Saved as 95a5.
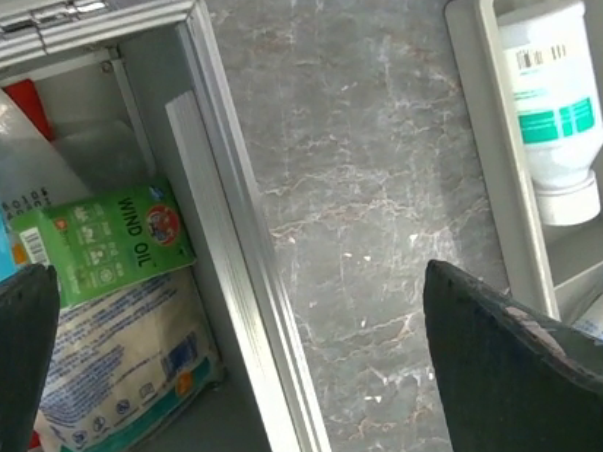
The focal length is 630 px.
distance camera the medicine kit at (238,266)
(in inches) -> 6.4
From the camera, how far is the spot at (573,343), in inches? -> 3.8
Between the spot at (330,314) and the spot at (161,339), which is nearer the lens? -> spot at (161,339)
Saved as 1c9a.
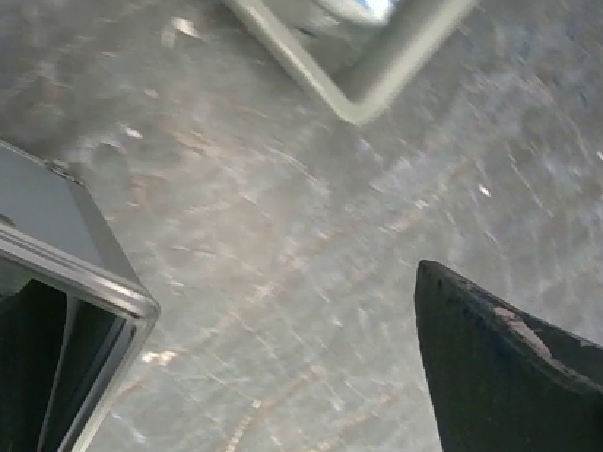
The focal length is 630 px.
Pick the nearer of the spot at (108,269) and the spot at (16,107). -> spot at (108,269)
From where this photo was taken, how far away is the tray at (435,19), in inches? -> 8.8
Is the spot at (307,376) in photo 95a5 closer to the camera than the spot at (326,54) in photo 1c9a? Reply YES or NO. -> YES.
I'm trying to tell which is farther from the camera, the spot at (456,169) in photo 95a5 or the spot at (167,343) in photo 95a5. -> spot at (456,169) in photo 95a5
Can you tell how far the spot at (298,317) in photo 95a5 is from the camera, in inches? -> 11.8
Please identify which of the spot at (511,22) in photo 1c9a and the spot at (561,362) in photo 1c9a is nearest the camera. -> spot at (561,362) in photo 1c9a
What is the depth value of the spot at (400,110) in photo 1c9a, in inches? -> 10.6
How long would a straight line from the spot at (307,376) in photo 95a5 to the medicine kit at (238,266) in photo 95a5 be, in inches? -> 1.4
